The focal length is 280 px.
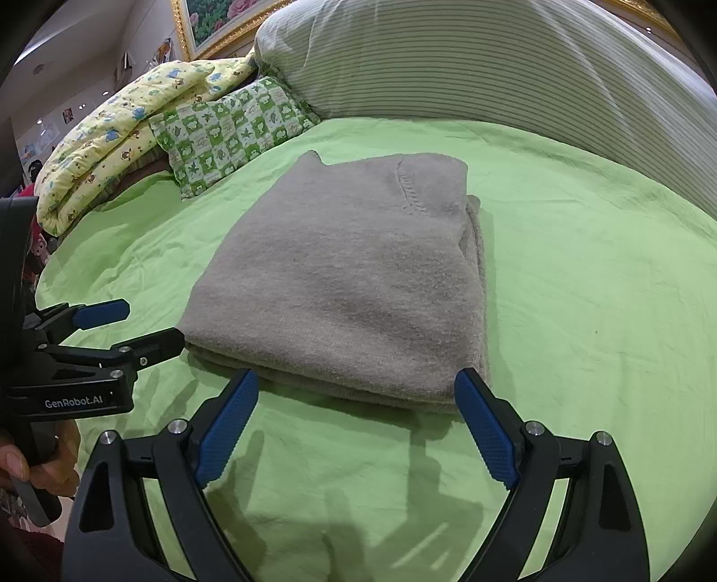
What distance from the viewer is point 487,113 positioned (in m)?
0.336

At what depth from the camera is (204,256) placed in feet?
1.030

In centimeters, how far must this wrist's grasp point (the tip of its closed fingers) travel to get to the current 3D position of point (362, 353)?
1.2

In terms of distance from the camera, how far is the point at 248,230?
0.207 metres

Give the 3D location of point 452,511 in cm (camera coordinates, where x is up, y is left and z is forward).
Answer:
(-11.9, -5.5, 11.0)

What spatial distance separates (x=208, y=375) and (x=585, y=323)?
12.23 inches

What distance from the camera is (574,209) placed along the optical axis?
0.240 meters

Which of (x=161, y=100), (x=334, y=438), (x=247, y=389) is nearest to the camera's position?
(x=247, y=389)

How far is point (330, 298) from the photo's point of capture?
0.156 m

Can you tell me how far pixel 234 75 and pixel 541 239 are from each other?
701 mm

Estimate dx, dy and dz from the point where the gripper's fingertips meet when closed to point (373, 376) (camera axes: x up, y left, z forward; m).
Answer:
(-0.003, -0.009, 0.002)

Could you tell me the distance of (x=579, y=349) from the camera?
0.504ft

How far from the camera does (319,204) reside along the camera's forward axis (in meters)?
0.217

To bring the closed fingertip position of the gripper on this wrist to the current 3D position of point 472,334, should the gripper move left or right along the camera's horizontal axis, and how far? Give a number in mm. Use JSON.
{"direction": "right", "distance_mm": 57}

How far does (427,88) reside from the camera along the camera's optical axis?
1.180 ft

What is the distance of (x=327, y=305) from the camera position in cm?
15.5

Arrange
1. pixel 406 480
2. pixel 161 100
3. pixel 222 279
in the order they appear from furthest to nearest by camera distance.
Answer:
pixel 161 100
pixel 222 279
pixel 406 480

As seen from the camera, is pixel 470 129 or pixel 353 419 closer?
pixel 353 419

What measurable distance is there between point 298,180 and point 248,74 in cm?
52.2

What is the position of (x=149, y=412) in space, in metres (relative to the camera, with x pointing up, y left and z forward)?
(-0.099, 0.174, 0.170)

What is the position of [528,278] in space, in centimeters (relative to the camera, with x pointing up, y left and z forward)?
(1.6, -15.0, 20.2)

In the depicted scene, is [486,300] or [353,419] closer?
[353,419]

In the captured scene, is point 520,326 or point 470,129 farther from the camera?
point 470,129

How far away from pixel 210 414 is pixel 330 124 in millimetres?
544

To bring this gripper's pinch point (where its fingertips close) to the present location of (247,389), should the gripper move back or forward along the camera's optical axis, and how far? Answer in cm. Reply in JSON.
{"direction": "back", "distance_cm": 2.6}

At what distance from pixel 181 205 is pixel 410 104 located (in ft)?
1.575

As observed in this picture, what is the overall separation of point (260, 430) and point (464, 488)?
5.18 inches
